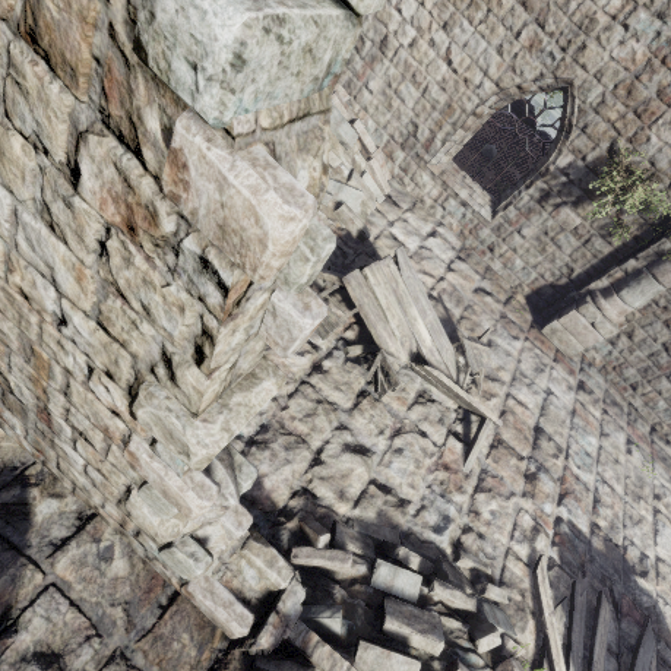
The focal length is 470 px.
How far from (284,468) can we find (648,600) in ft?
23.9

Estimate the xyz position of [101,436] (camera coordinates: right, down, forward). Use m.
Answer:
(-1.78, 0.75, 3.72)

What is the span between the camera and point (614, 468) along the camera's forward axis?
32.9 feet

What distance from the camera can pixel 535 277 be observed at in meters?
11.3

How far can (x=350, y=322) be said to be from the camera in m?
8.30

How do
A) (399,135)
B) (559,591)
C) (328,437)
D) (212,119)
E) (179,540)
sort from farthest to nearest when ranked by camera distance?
1. (399,135)
2. (559,591)
3. (328,437)
4. (179,540)
5. (212,119)

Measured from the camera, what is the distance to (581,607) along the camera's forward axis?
7.53 metres

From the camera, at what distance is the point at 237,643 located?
495cm

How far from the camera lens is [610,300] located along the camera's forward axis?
33.2ft

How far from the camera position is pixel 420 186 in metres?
11.4

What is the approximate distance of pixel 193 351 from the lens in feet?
7.79

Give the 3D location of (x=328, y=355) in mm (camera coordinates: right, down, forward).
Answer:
(-107, 308, 7686)

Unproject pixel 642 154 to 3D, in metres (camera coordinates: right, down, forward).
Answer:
(6.07, -3.59, 8.73)

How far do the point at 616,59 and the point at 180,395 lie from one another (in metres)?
9.75

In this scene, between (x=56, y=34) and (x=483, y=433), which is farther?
(x=483, y=433)

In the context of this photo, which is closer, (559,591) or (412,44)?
(559,591)

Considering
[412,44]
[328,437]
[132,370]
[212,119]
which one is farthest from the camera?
[412,44]

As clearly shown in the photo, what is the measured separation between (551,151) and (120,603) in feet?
34.7

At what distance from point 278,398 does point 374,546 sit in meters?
2.36

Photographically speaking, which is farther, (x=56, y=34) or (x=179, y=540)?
(x=179, y=540)

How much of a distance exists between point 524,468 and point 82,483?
279 inches

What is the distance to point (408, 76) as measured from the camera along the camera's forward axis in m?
10.1

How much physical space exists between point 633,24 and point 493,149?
9222 millimetres
